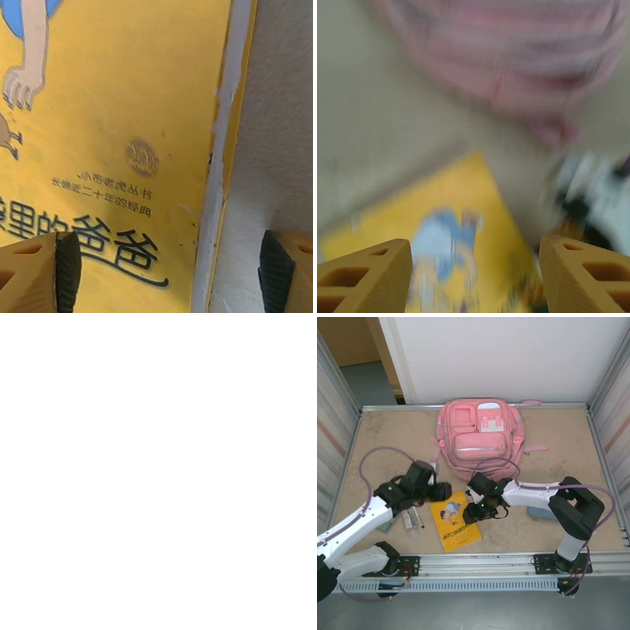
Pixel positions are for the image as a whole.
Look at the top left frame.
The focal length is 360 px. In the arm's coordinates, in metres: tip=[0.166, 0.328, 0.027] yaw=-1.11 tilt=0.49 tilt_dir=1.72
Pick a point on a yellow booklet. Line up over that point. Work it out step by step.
Yellow booklet: pixel (59, 82)
Where the gripper would land: (175, 254)
Error right in the image ≈ -0.028 m
Error up in the image ≈ 0.044 m
Image right, in the arm's axes = (cos(yaw), sin(yaw)) = (cos(-1.11), sin(-1.11)) = (0.445, -0.896)
Image up, in the arm's axes = (-sin(yaw), cos(yaw)) = (0.896, 0.445)
Move = error right * image right + error up * image up = -0.028 * (0.445, -0.896) + 0.044 * (0.896, 0.445) = (0.027, 0.045) m
Target = tip + move = (0.166, 0.328) + (0.027, 0.045) = (0.193, 0.373) m
Length of the move = sqrt(0.027^2 + 0.045^2) = 0.052 m
Lined up already (within 0.02 m)? 0.052 >= 0.02, so no
